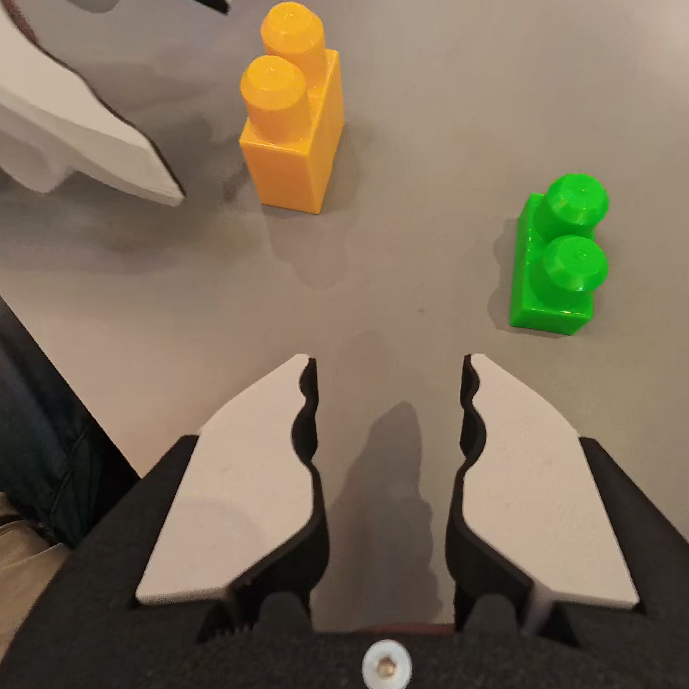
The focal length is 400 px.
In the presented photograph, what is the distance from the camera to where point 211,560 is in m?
0.065

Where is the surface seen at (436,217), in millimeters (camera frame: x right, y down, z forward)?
(51, -64, 217)

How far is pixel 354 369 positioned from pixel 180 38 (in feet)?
0.757

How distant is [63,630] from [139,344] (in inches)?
6.23

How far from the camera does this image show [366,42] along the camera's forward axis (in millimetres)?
266

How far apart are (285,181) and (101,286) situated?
0.102 m

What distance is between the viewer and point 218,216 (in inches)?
8.89

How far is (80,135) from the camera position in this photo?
0.156 metres

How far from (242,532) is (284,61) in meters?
0.180

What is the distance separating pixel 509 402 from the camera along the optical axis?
9.6 cm

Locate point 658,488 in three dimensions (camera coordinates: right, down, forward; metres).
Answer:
(0.138, 0.064, 0.155)

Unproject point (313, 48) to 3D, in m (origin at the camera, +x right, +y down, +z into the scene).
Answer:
(-0.010, -0.121, 0.188)

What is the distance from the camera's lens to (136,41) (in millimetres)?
276

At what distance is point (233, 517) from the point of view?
0.072m

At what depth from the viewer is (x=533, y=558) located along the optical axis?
0.059m

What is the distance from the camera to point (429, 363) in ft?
0.612
